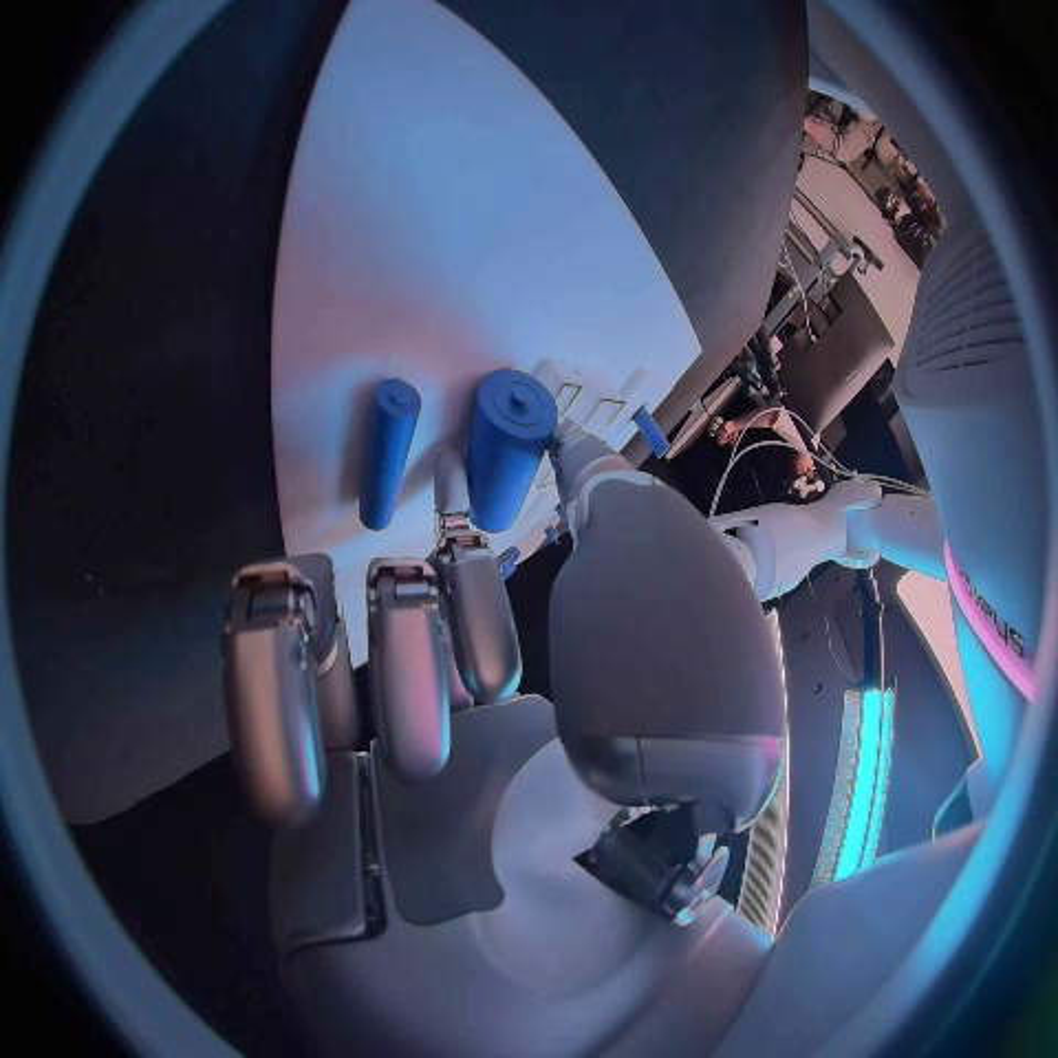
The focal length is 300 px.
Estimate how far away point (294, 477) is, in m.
0.08
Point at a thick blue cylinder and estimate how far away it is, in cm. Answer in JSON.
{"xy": [395, 408], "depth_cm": 7.8}
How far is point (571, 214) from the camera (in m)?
0.08
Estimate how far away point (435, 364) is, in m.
0.09
